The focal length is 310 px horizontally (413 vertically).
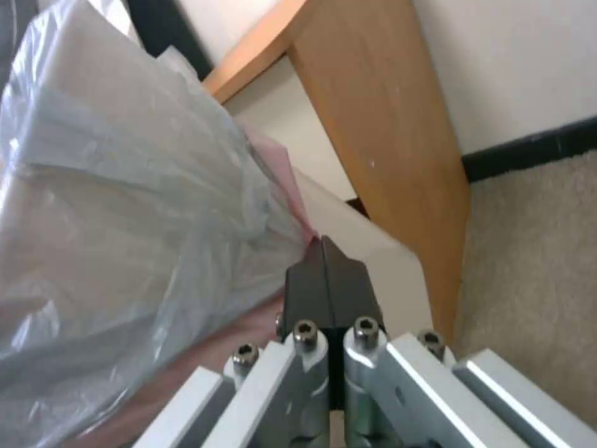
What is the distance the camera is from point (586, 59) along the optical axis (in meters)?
0.471

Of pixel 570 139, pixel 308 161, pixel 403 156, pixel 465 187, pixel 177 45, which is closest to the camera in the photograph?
pixel 308 161

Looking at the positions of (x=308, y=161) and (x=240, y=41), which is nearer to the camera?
(x=308, y=161)

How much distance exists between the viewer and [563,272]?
0.457 meters

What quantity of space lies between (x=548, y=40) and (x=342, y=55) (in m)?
0.376

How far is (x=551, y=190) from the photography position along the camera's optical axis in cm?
53.6

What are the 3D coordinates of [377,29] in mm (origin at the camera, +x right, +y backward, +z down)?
(106, -413, -198)

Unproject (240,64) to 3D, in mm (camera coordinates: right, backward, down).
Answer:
(-60, -320, -125)

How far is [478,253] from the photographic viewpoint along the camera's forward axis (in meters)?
0.561

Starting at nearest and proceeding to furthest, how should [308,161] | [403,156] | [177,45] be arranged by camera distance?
1. [308,161]
2. [403,156]
3. [177,45]

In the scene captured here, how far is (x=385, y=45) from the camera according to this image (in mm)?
426

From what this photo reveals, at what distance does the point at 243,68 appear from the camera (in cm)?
29.9

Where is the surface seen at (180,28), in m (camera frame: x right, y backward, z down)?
(-0.285, -0.737, -0.354)

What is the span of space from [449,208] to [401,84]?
0.684 feet

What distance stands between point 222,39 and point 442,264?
0.614 metres

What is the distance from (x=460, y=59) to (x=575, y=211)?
0.266 meters

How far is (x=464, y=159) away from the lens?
649mm

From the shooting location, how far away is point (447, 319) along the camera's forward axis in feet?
1.635

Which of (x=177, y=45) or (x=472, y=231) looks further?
(x=177, y=45)

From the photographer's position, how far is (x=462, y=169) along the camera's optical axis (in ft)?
2.107

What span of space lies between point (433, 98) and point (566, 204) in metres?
0.256

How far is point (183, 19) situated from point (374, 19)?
0.528 meters

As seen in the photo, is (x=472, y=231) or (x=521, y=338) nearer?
(x=521, y=338)
